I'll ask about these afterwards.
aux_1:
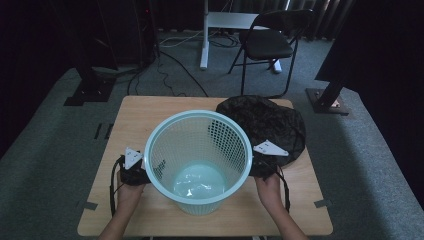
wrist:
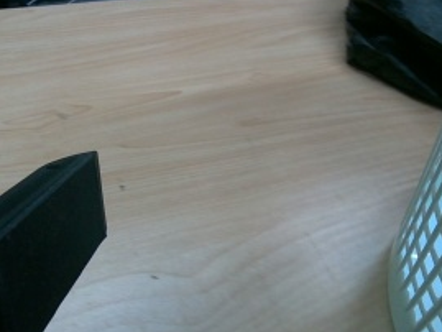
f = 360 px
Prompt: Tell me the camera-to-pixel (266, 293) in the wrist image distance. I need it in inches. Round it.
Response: 7 in

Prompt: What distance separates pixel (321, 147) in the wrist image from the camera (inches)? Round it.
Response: 10 in

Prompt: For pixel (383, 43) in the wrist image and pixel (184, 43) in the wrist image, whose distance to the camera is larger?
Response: Pixel (184, 43) in the wrist image

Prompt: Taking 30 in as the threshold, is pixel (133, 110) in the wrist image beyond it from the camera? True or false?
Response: False

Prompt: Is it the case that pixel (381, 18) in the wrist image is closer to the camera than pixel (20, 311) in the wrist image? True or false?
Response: False

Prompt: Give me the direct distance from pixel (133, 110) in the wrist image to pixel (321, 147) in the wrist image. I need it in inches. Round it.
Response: 6 in

